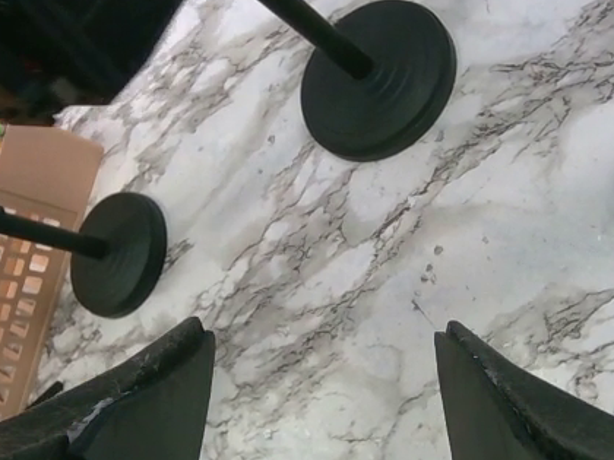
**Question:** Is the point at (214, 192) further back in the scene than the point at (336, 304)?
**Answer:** Yes

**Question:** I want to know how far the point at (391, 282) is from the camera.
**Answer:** Approximately 0.35m.

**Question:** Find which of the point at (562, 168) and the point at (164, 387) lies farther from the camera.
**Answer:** That would be the point at (562, 168).

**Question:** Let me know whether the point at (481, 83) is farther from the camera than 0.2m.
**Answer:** Yes

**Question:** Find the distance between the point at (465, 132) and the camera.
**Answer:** 0.35m from the camera.

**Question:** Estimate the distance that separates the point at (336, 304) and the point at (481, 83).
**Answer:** roughly 0.16m

